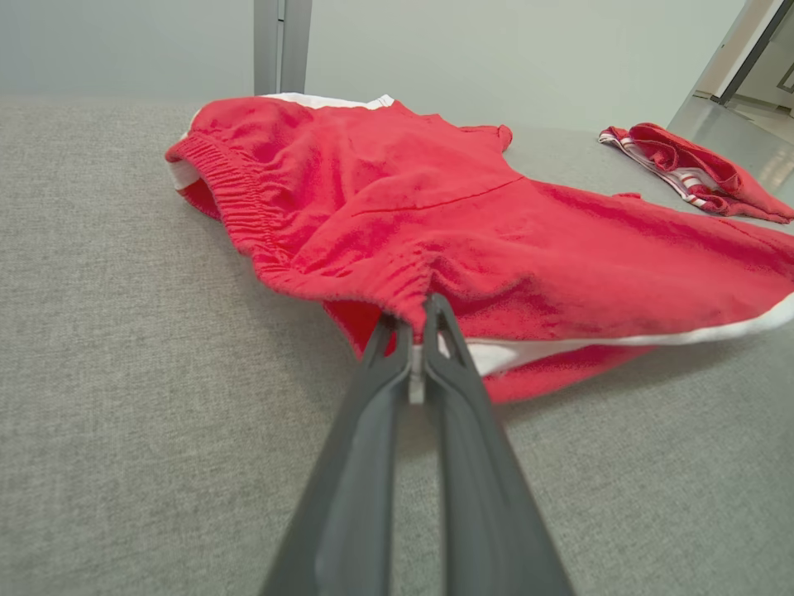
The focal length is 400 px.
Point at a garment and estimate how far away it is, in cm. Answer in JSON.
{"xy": [715, 185], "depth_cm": 40.5}
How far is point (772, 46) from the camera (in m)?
3.314
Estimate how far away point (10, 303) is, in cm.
15.0
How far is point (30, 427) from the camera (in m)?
0.123
